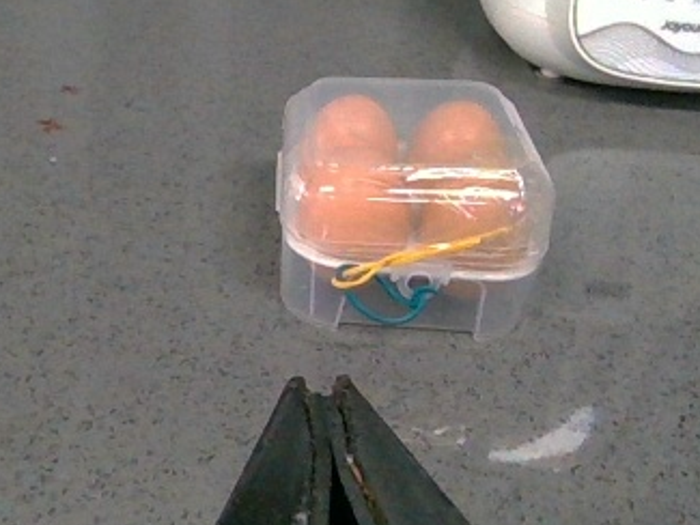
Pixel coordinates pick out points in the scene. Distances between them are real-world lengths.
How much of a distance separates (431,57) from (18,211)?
31.7 cm

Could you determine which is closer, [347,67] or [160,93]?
[160,93]

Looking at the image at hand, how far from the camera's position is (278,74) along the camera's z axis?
52.6cm

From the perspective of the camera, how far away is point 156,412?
281mm

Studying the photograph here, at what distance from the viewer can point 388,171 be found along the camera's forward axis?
310 mm

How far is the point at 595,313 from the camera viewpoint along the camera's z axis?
1.185 feet

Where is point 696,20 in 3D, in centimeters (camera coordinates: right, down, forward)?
(19.1, -13.5, 50.2)

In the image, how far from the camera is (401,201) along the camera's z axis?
307mm

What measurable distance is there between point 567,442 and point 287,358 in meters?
0.098

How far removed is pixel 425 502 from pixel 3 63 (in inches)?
19.38

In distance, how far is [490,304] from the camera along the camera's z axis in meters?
0.328

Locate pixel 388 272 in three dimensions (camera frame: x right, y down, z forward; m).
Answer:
(0.013, 0.003, 0.312)

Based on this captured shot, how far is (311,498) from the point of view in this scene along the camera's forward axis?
78 mm

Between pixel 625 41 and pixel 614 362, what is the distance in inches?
9.60

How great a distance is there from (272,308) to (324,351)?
0.030m

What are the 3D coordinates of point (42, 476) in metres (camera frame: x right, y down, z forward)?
(-0.093, 0.065, 0.251)

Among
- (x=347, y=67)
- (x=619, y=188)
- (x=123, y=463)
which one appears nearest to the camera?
(x=123, y=463)

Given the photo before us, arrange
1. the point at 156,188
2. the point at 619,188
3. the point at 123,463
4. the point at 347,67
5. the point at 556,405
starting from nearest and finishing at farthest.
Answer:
1. the point at 123,463
2. the point at 556,405
3. the point at 156,188
4. the point at 619,188
5. the point at 347,67

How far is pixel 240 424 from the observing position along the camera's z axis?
11.07 inches

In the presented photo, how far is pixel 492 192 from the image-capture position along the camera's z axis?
30.9 centimetres

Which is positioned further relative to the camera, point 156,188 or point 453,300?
point 156,188
